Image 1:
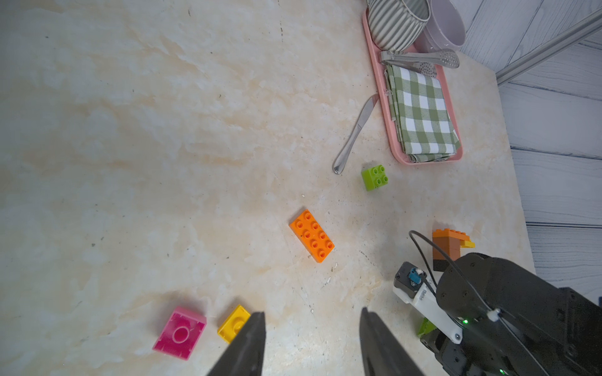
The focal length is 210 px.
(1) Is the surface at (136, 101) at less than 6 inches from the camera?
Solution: nope
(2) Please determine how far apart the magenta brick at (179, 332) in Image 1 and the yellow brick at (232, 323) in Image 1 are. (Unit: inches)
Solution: around 1.9 inches
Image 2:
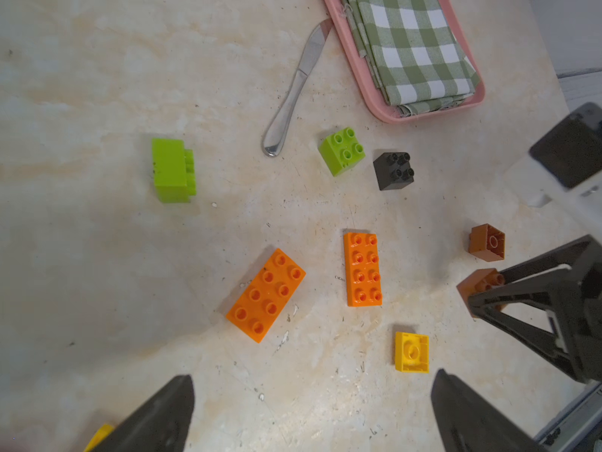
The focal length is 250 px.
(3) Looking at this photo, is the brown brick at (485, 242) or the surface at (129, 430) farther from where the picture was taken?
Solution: the brown brick at (485, 242)
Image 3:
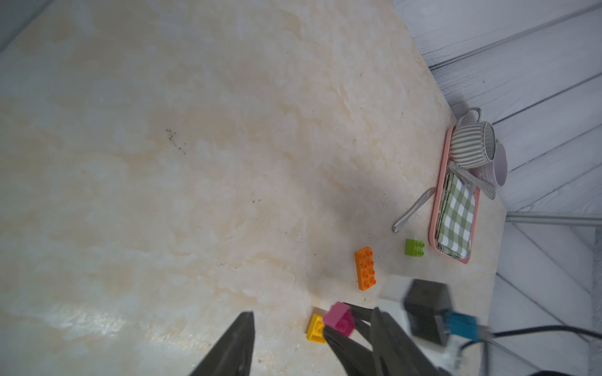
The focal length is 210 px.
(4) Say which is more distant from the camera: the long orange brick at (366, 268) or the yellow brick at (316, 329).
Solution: the long orange brick
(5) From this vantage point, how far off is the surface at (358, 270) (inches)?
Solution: around 13.9 inches
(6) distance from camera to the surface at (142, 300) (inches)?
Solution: around 7.8 inches
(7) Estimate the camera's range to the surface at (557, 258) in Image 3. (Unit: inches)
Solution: around 26.6 inches
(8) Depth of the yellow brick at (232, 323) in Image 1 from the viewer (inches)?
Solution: around 8.7 inches
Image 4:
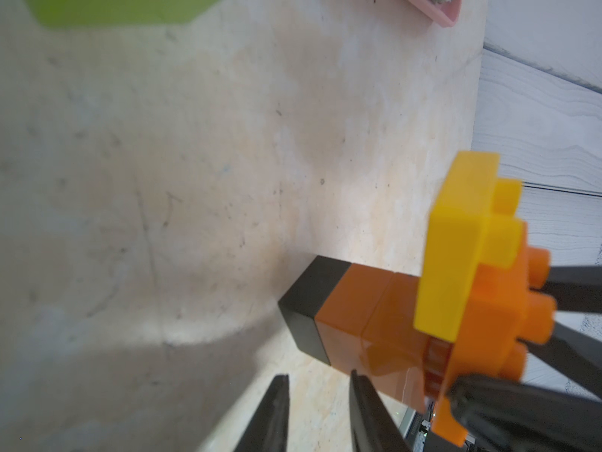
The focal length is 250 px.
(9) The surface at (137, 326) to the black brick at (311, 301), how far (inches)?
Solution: around 2.2 inches
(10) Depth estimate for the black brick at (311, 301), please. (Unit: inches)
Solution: around 3.8 inches
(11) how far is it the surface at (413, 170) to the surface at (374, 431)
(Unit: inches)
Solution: around 7.7 inches
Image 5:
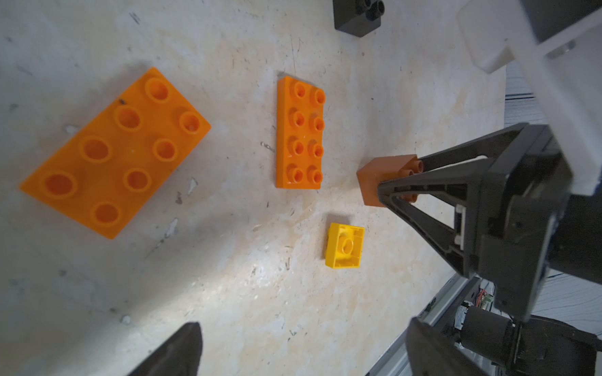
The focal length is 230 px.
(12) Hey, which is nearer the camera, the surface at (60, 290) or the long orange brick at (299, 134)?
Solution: the surface at (60, 290)
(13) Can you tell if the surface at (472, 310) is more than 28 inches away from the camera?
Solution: nope
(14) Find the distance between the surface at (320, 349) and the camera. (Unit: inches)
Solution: around 7.1 inches
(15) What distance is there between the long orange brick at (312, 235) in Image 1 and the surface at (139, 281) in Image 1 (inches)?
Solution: around 7.3 inches
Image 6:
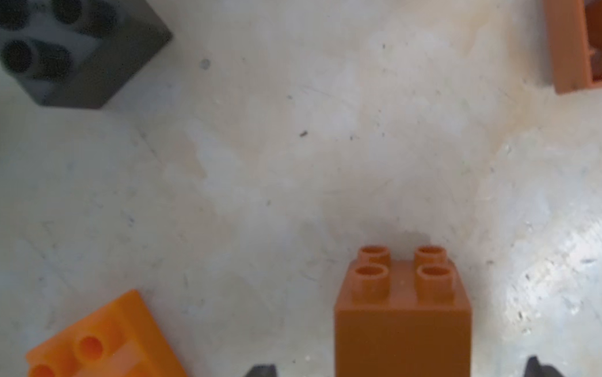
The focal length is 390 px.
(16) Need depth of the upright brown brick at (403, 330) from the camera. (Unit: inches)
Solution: around 3.2 inches
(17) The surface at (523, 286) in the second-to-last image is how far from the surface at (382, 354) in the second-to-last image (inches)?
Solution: around 7.4 inches
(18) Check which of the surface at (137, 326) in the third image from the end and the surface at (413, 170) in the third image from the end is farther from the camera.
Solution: the surface at (413, 170) in the third image from the end
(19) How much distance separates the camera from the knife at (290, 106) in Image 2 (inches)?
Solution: around 9.8 inches
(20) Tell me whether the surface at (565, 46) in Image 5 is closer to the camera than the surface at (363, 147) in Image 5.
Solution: yep
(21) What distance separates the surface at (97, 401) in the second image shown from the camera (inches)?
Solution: around 5.9 inches
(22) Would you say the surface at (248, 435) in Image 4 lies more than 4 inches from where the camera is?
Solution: nope
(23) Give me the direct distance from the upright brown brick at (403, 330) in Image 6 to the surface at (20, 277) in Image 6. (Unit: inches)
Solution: around 4.5 inches
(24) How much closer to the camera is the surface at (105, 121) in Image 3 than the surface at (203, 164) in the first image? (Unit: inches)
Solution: 2.4 inches
